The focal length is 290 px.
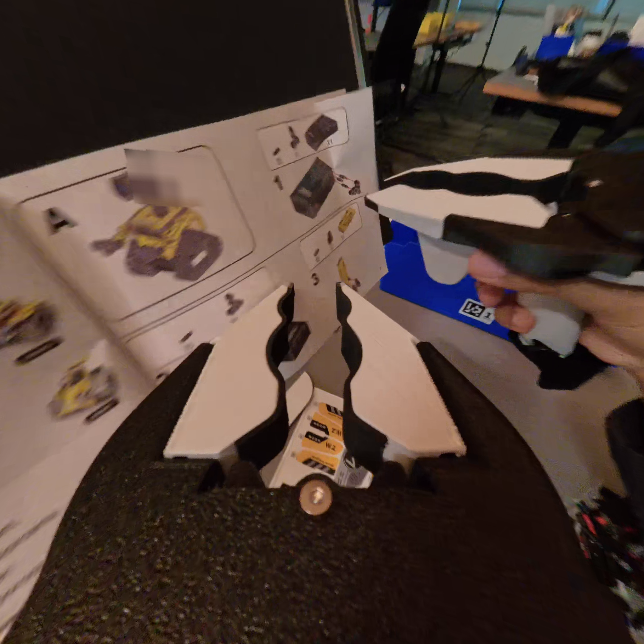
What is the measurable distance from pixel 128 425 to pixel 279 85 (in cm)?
16.5

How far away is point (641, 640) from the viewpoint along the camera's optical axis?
8.29 inches

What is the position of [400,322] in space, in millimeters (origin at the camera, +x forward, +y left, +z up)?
(396, -109, 0)

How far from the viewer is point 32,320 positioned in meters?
0.09

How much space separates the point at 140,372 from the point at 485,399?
0.416 feet

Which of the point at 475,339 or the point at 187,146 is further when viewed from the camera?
the point at 475,339

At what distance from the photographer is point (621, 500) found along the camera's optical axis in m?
0.26

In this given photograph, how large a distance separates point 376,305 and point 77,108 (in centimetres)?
36.4

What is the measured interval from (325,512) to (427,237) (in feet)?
0.52

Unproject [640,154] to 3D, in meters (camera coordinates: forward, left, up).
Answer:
(0.138, -0.154, 0.081)

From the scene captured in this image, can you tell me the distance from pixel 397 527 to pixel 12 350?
0.12 metres

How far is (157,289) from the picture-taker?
0.12m

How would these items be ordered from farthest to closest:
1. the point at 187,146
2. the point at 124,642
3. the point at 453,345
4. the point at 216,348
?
1. the point at 453,345
2. the point at 187,146
3. the point at 216,348
4. the point at 124,642

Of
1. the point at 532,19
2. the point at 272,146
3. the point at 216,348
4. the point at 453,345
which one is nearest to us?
the point at 216,348

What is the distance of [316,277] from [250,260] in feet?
0.16

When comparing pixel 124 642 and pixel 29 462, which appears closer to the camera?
pixel 124 642

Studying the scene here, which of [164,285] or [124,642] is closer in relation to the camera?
[124,642]

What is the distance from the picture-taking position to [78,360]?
103 mm

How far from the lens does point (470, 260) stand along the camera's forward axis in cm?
14.9

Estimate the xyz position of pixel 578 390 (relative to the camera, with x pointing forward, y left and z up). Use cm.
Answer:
(33.8, -29.9, -8.0)

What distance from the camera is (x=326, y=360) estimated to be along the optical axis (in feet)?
1.15

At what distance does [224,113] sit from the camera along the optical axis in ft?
0.41

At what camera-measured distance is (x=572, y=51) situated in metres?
1.47
